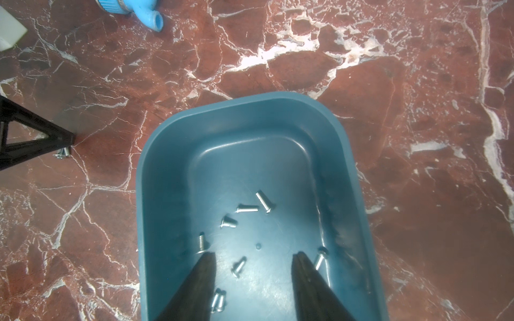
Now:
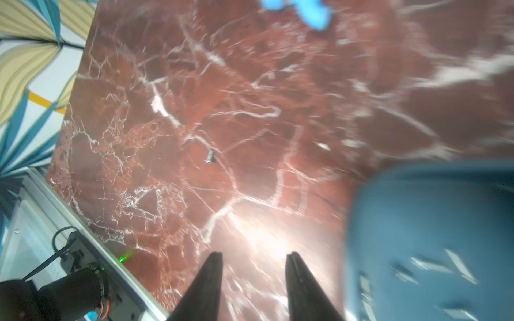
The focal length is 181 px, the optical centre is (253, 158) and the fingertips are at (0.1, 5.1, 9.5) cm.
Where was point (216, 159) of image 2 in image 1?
[68, 154]
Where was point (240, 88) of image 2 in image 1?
[92, 83]
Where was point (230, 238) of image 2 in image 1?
[84, 234]
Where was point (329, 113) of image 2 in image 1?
[169, 97]
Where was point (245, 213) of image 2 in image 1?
[98, 204]
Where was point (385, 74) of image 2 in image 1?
[207, 63]
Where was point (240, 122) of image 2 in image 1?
[92, 114]
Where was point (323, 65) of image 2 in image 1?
[163, 59]
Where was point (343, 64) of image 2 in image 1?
[177, 57]
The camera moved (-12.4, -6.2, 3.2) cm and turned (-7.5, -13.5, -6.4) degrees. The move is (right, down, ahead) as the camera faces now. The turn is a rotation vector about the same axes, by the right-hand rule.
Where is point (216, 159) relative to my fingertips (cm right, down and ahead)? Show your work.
Match in image 1: (68, 154)
Lens distortion: small
Without the rotation = (68, 154) rotated by (7.5, 13.5, 6.4) degrees = (140, 118)
Shift in x = 140 - 216 = -76 px
Pixels from centre = 140 - 253 = -113 px
Depth = (focal length * move right - pixels from centre * move ahead) / shift = (181 * (-12.4) - (-113) * 3.2) / (-76) = (-2244.4 - (-361.6)) / (-76) = -1882.8 / (-76) = 24.8 cm
Right of the camera = (x - centre x) * depth / focal length = (216 - 253) * 24.8 / 181 = -5.1 cm
Down from the camera = (y - centre y) * depth / focal length = (159 - 158) * 24.8 / 181 = 0.1 cm
From the fingertips = (right, down, depth) - fingertips = (-5.1, 0.1, 24.8) - (0.1, 5.1, 9.5) = (-5.2, -5.0, 15.3) cm
Is that point where the fingertips would close? no
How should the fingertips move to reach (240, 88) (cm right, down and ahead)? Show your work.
Match in image 1: (92, 83)
Lens distortion: small
Without the rotation = (92, 83) rotated by (7.5, 13.5, 6.4) degrees = (158, 54)
Shift in x = 158 - 240 = -82 px
Pixels from centre = 158 - 253 = -95 px
Depth = (focal length * move right - pixels from centre * move ahead) / shift = (181 * (-12.4) - (-95) * 3.2) / (-82) = (-2244.4 - (-304)) / (-82) = -1940.4 / (-82) = 23.7 cm
Right of the camera ~ -1.7 cm
Down from the camera ~ -8.5 cm
From the fingertips = (right, down, depth) - fingertips = (-1.7, -8.5, 23.7) - (0.1, 5.1, 9.5) = (-1.8, -13.6, 14.2) cm
Is that point where the fingertips would close? no
